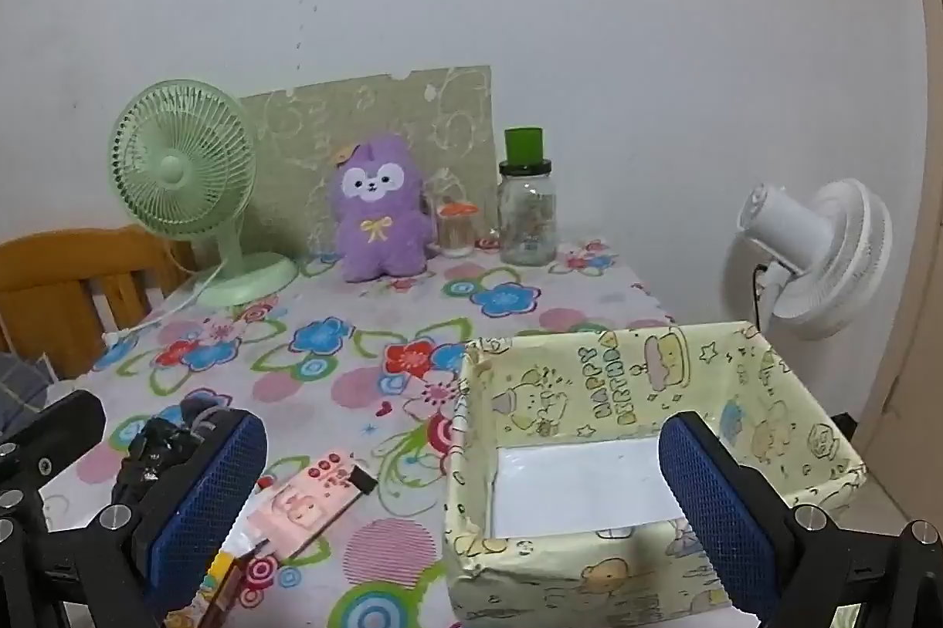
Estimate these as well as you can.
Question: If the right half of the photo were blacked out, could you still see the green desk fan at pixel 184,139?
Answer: Yes

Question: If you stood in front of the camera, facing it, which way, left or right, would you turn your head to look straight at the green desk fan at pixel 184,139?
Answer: Right

